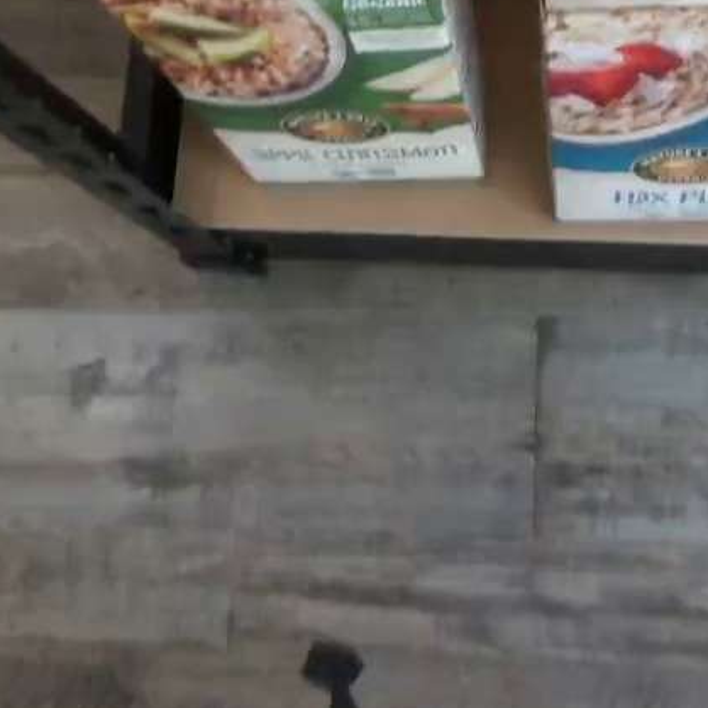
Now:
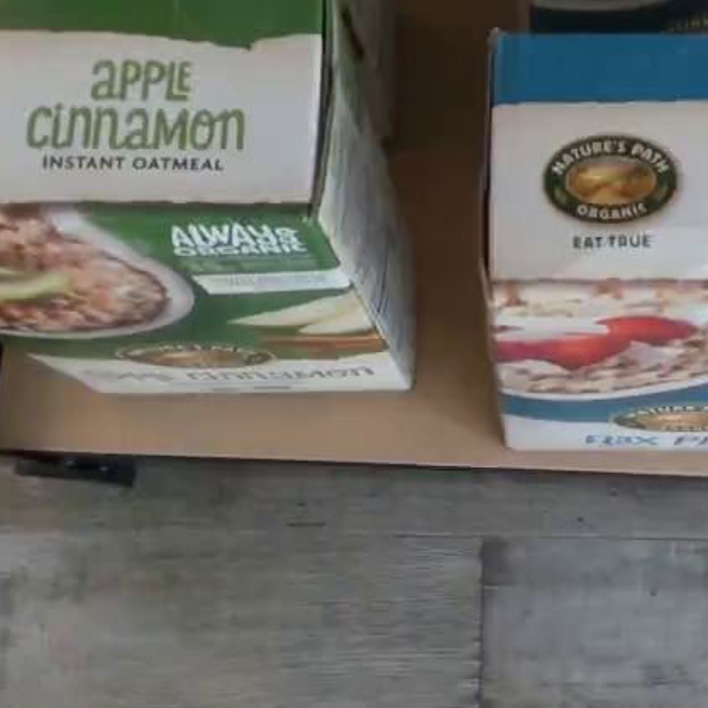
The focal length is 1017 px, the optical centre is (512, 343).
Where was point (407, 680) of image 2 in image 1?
[480, 421]
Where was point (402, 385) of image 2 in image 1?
[477, 171]
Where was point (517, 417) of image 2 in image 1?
[564, 171]
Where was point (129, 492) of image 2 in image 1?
[264, 282]
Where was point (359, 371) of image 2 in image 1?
[447, 149]
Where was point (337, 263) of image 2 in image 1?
[443, 19]
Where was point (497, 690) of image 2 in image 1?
[549, 429]
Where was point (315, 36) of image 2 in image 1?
out of view
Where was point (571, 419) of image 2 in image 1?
[603, 168]
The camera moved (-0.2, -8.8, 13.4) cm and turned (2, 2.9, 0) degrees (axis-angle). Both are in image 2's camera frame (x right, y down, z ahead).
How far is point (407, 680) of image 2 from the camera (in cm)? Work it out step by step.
In image 1: (480, 421)
Lens distortion: small
Corrected for the turn = (480, 421) rotated by (-2, -2.9, 0) degrees = (428, 457)
Parallax in y = 457 - 680 = -223 px
Pixels from centre = 457 - 343 = 114 px
Depth = (focal length * move down - pixels from centre * move ahead) / parallax = (1017 * (-8.8) - 114 * 13.4) / (-223) = (-8949.6 - 1527.6) / (-223) = -10477.2 / (-223) = 47.0 cm
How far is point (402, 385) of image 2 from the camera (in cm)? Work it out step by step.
In image 1: (477, 171)
Lens distortion: small
Corrected for the turn = (477, 171) rotated by (-2, -2.9, 0) degrees = (426, 207)
Parallax in y = 207 - 385 = -178 px
Pixels from centre = 207 - 343 = -136 px
Depth = (focal length * move down - pixels from centre * move ahead) / parallax = (1017 * (-8.8) - (-136) * 13.4) / (-178) = (-8949.6 - (-1822.4)) / (-178) = -7127.2 / (-178) = 40.0 cm
